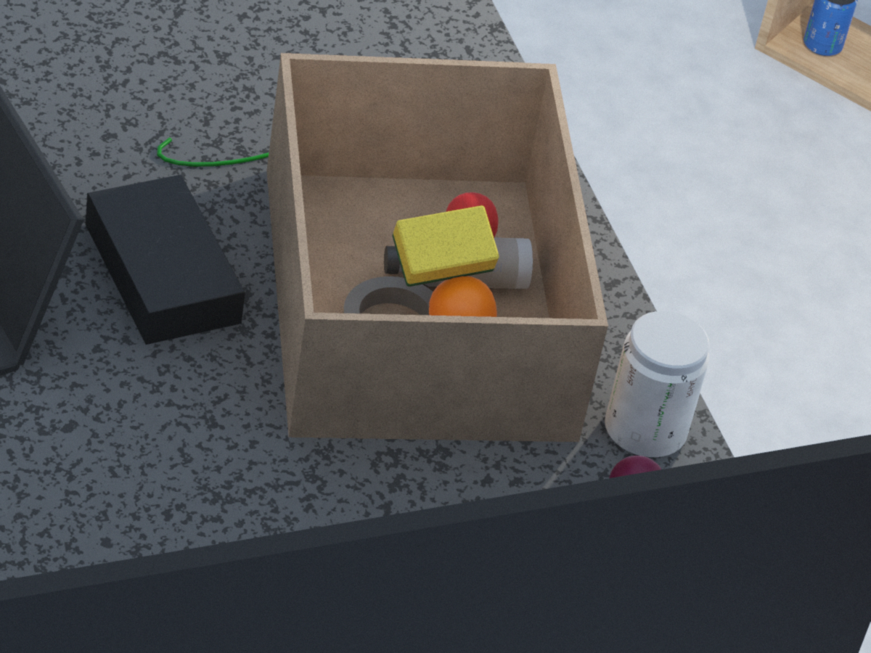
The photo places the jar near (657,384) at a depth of 2.7 meters.
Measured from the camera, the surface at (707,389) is 4.0 meters away.
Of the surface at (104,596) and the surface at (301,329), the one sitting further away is the surface at (301,329).
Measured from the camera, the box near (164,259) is 2.9 meters away.
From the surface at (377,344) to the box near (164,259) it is 0.3 meters.
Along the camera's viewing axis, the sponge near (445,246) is 2.8 meters out.
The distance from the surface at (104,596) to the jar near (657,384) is 0.7 meters.
